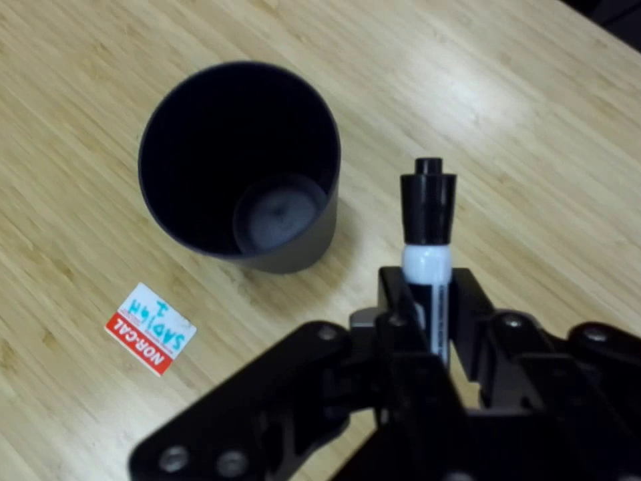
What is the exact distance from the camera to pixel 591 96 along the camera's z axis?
313 millimetres

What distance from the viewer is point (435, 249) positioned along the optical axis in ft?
0.508

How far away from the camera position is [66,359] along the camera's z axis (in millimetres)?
324

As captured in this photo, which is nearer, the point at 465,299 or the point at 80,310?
the point at 465,299

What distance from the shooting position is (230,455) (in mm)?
85

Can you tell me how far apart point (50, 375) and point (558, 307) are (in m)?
0.324

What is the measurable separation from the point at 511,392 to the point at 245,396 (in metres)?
0.060

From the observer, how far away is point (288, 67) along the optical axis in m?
0.341

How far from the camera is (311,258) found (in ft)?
0.948

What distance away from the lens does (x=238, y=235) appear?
32.3 cm

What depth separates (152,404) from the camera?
313mm

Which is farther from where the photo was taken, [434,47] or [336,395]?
[434,47]

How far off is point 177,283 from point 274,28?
18.9cm

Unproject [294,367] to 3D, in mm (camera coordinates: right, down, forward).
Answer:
(-6, 28, 107)

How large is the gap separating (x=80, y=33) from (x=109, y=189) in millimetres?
123

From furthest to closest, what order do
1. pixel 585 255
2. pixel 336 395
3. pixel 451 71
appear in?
pixel 451 71 > pixel 585 255 > pixel 336 395

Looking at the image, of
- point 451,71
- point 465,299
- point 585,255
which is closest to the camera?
point 465,299

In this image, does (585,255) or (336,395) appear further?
(585,255)

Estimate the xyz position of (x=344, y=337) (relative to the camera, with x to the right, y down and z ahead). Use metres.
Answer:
(0.006, 0.024, 0.120)

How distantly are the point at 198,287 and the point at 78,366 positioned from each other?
0.091m

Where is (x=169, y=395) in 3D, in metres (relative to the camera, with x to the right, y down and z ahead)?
(-0.095, 0.098, 0.313)

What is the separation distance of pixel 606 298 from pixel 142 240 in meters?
0.298

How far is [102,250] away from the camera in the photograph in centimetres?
33.5
